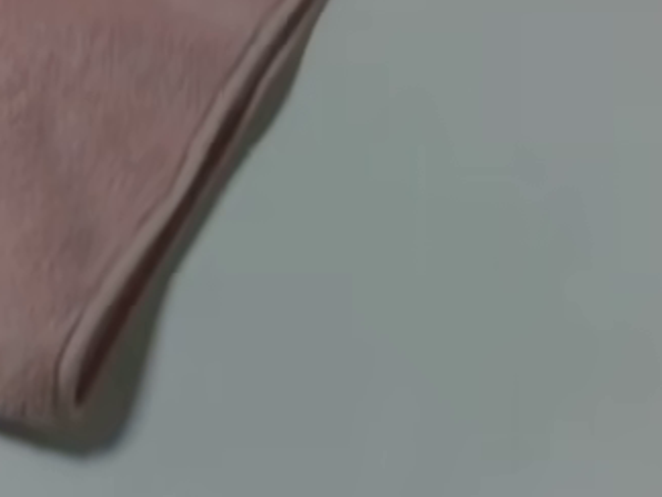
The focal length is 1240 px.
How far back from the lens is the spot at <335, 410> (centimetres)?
37.5 centimetres
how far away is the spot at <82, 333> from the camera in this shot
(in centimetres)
35.0 centimetres
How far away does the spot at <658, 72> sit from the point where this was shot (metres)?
0.448 metres
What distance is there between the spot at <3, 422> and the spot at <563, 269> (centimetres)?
18.3 centimetres
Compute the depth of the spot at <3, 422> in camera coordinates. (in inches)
14.2 inches
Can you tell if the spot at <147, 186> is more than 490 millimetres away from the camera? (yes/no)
no
